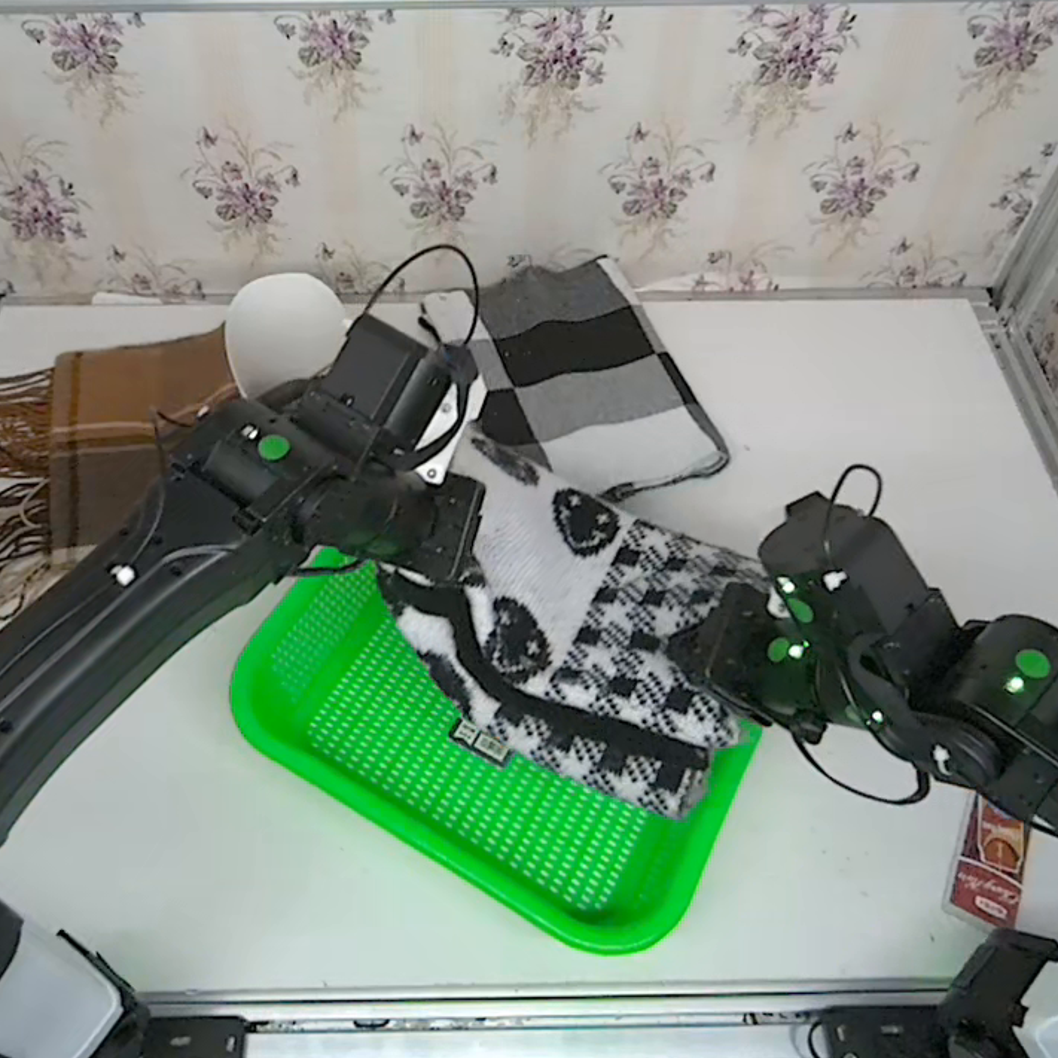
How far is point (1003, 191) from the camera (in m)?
1.188
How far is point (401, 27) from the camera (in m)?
1.030
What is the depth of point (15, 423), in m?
1.115
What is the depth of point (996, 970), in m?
0.674
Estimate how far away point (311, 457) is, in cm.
53.4
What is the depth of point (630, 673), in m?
0.732
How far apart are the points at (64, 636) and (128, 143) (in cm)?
76.9
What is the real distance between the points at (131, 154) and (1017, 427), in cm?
96.9
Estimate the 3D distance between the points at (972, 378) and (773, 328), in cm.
21.9
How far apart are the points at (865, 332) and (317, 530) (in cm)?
87.4
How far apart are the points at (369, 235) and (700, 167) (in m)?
0.367
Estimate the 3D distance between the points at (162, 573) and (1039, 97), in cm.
100.6
